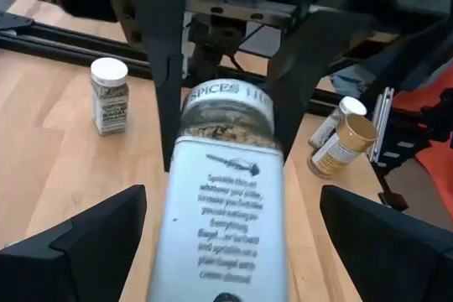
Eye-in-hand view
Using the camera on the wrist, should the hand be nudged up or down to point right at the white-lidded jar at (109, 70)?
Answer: up
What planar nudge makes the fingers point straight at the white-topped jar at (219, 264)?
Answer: left by 0.7cm / down by 0.2cm
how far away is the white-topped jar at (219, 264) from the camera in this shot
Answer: roughly 7.8cm
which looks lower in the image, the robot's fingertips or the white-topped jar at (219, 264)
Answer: the white-topped jar at (219, 264)
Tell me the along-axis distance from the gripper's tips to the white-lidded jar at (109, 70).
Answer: roughly 26.2cm
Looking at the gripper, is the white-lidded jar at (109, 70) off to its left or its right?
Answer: left
